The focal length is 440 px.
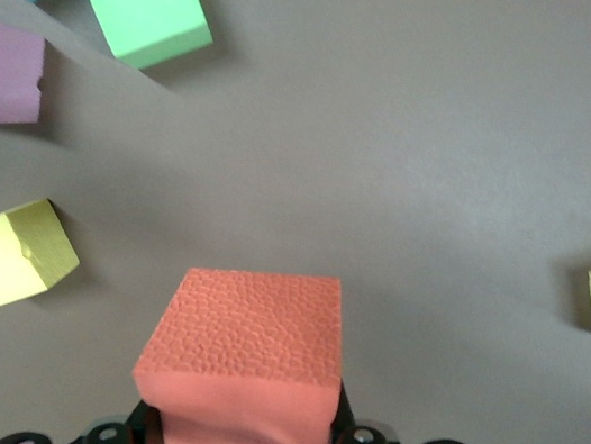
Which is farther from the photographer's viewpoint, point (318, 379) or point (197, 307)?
point (197, 307)

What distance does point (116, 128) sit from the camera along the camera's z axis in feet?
1.080

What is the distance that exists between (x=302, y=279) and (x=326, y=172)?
207 mm

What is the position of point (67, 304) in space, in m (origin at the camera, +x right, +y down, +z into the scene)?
(-0.194, 0.070, 0.358)

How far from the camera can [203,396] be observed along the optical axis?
0.114m

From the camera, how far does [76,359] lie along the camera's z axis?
0.370 metres

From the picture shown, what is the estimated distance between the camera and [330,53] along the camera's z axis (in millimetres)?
328

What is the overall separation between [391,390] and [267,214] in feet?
0.663

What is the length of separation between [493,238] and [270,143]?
20.3cm

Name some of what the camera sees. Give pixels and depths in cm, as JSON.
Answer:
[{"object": "yellow foam cube", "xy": [1, 255], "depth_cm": 28.7}]

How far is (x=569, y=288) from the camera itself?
1.270 ft

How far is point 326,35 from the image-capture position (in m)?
0.325

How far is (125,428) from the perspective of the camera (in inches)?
4.37

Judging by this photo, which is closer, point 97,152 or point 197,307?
point 197,307

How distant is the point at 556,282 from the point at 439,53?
221 millimetres

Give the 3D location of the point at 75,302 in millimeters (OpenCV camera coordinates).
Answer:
(-187, 69, 359)

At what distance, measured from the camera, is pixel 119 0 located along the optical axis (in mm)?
256

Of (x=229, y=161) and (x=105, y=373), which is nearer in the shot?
(x=229, y=161)
